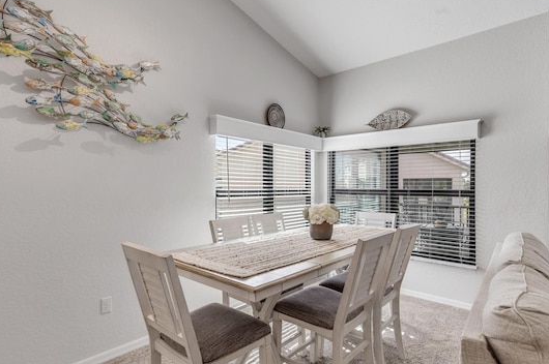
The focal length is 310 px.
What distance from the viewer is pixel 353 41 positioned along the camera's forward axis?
11.6 ft

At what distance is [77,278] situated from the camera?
2137 mm

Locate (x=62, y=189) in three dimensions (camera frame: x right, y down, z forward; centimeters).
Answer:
(-144, 5, 208)

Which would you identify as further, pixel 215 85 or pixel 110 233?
pixel 215 85

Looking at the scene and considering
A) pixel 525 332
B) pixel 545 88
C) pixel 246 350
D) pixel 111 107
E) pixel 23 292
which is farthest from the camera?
pixel 545 88

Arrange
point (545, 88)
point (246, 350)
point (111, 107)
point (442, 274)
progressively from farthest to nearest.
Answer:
point (442, 274), point (545, 88), point (111, 107), point (246, 350)

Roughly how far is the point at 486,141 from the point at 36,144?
12.4ft

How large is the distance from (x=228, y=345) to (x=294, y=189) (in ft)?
9.15

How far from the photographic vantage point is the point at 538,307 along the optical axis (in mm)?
842

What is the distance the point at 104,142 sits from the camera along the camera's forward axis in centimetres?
229

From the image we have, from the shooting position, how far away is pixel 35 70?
1.97 metres

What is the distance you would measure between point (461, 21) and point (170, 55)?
108 inches

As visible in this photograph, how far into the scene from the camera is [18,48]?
1.86m

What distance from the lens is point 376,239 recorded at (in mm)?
1597

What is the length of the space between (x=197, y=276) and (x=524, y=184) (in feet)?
9.92

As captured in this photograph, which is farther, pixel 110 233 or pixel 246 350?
pixel 110 233

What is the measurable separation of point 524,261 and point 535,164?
1966 mm

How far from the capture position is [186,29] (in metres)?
2.85

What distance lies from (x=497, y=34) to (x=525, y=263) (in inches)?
105

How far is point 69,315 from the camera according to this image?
6.88 ft

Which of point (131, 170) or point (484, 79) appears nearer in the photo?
point (131, 170)

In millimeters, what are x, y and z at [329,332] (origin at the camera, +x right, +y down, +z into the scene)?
(295, 805, 1643)

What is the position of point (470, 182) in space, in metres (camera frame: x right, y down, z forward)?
(2.01, 0.01, 3.22)
